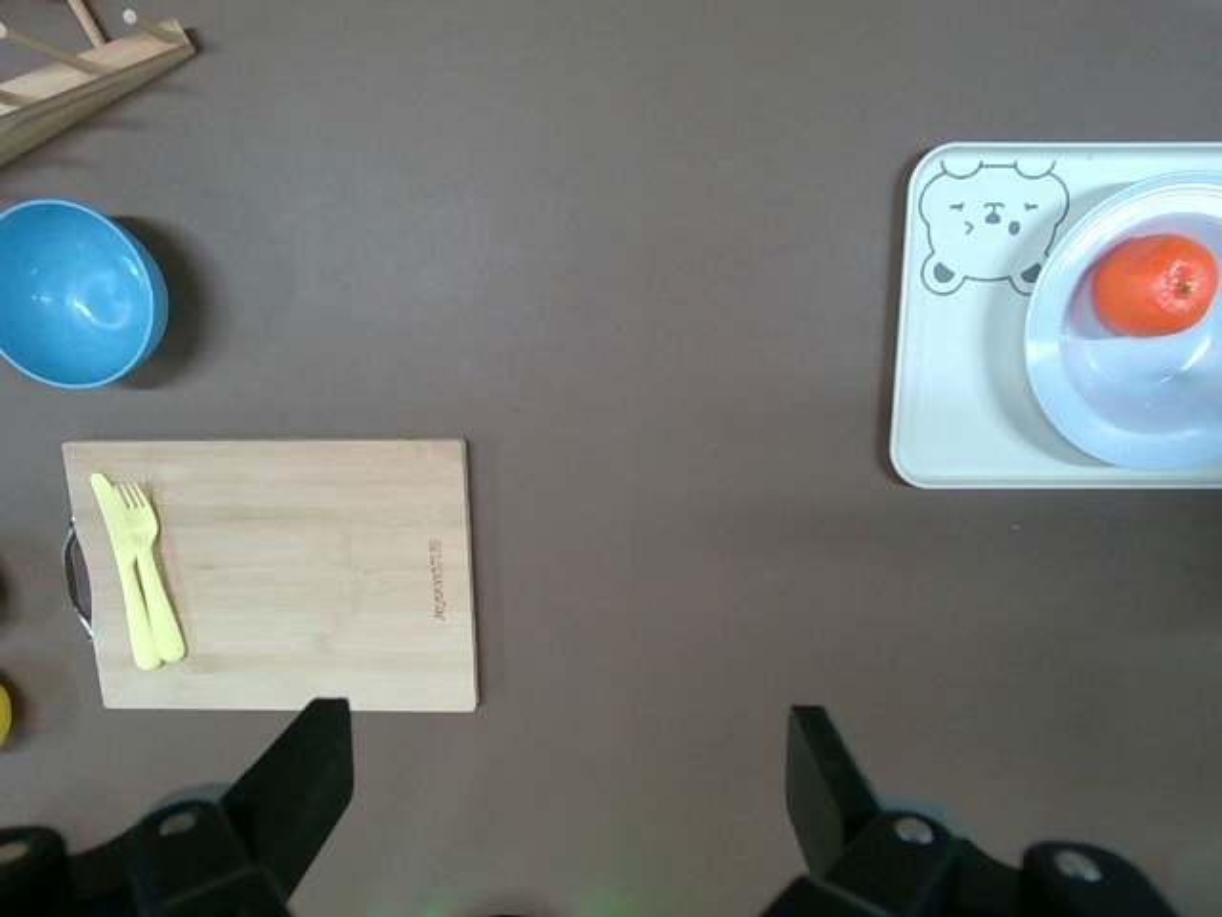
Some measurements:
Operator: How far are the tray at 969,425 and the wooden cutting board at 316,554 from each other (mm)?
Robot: 547
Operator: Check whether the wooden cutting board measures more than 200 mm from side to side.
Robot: yes
